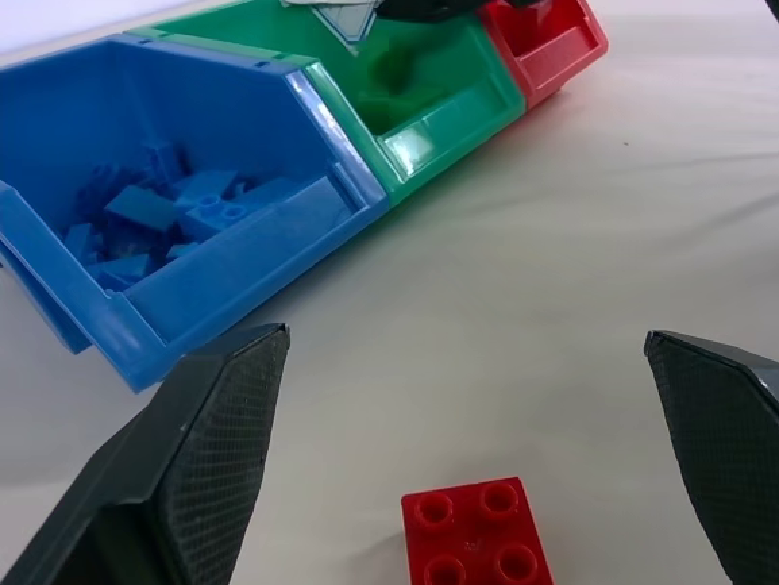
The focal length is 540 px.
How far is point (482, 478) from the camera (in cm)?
15.7
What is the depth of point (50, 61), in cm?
23.5
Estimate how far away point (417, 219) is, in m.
0.273
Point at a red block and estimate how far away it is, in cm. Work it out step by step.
Pixel: (478, 553)
Opposite edges: (409, 572), (543, 552)
Size in pixels = √((543 − 409)² + (572 − 552)²) = 135 px
Actual size ≈ 3.0 cm
Distance from the camera = focal length × actual size / size in pixels = 540 × 3.0 / 135 = 12.0 cm
